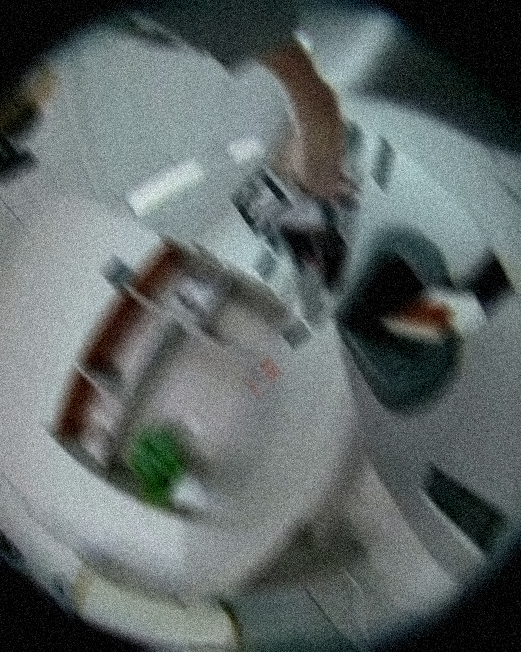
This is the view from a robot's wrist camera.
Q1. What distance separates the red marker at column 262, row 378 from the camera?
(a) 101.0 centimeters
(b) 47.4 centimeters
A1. b

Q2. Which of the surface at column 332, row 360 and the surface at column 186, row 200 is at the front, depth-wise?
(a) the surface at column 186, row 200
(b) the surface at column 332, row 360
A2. b

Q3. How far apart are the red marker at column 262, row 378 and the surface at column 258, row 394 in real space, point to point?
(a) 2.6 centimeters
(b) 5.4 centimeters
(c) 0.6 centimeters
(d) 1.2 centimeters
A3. b

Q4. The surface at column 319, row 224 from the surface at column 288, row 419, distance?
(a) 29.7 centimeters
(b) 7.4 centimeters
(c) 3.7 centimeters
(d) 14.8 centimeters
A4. a

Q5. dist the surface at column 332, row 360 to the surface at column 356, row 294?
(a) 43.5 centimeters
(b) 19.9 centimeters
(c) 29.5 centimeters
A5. b

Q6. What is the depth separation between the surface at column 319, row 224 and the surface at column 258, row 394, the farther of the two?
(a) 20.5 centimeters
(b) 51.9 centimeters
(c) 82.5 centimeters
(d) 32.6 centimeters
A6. d

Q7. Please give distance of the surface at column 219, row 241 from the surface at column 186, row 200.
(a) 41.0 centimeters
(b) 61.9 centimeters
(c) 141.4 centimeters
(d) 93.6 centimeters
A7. c

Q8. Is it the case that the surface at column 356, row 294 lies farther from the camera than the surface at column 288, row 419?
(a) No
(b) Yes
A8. a

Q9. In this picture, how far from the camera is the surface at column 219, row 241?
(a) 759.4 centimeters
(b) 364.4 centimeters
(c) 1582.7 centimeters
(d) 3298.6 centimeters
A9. b

